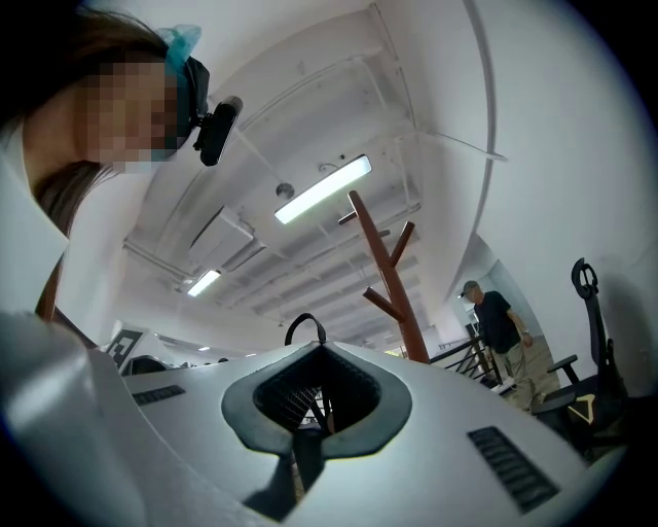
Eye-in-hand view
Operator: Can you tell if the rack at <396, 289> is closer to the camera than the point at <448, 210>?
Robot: yep
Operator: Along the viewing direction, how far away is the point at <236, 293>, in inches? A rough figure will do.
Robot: approximately 149 inches
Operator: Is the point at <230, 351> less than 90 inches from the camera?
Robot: nope
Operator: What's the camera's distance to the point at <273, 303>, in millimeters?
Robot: approximately 4324 millimeters
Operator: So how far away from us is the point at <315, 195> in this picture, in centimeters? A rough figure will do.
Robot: approximately 168 centimeters
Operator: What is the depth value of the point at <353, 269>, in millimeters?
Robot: approximately 3846 millimeters
